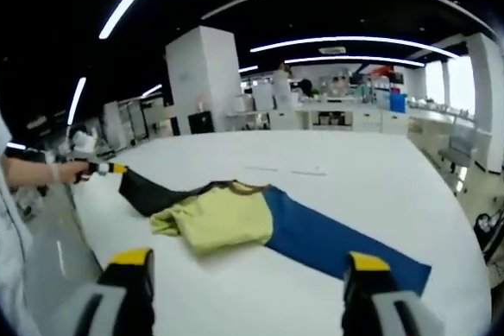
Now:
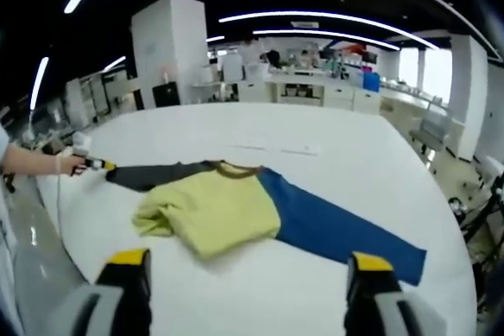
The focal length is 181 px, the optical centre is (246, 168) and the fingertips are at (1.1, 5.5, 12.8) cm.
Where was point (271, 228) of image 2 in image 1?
[263, 235]
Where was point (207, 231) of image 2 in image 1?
[205, 231]
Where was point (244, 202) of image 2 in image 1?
[245, 213]
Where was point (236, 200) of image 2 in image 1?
[238, 211]
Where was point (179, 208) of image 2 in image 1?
[188, 214]
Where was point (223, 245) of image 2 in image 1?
[215, 244]
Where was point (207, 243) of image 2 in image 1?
[201, 240]
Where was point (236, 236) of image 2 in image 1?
[229, 238]
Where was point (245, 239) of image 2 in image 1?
[238, 242]
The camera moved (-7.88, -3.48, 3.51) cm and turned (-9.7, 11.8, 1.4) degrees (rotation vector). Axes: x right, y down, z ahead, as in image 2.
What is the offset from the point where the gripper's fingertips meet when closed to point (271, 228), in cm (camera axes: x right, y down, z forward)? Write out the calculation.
Match in image 1: (263, 235)
Lens distortion: small
Corrected for the turn = (263, 235) rotated by (9.7, -11.8, -1.4) degrees = (227, 202)
Disparity in x = 227 - 271 = -44 px
Pixels from centre = 227 - 246 = -19 px
Depth = (focal length * move right - pixels from centre * move ahead) / disparity = (181 * (-7.88) - (-19) * 3.51) / (-44) = (-1426.28 - (-66.69)) / (-44) = -1359.59 / (-44) = 30.9 cm
Right of the camera: about 4.5 cm
Down from the camera: about 10.7 cm
From the fingertips = (right, down, depth) - fingertips = (4.5, 10.7, 30.9) - (1.1, 5.5, 12.8) = (3.4, 5.2, 18.1) cm
If I closed now, would that point be between the fingertips? no
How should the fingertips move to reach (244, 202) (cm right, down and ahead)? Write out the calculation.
Match in image 1: (245, 213)
Lens distortion: small
Corrected for the turn = (245, 213) rotated by (9.7, -11.8, -1.4) degrees = (208, 182)
Disparity in x = 208 - 244 = -36 px
Pixels from centre = 208 - 246 = -38 px
Depth = (focal length * move right - pixels from centre * move ahead) / disparity = (181 * (-7.88) - (-38) * 3.51) / (-36) = (-1426.28 - (-133.38)) / (-36) = -1292.9 / (-36) = 35.9 cm
Right of the camera = (x - centre x) * depth / focal length = (244 - 246) * 35.9 / 181 = -0.4 cm
Down from the camera = (y - centre y) * depth / focal length = (202 - 168) * 35.9 / 181 = 6.7 cm
From the fingertips = (right, down, depth) - fingertips = (-0.4, 6.7, 35.9) - (1.1, 5.5, 12.8) = (-1.5, 1.2, 23.1) cm
If I closed now, would that point be between the fingertips? no
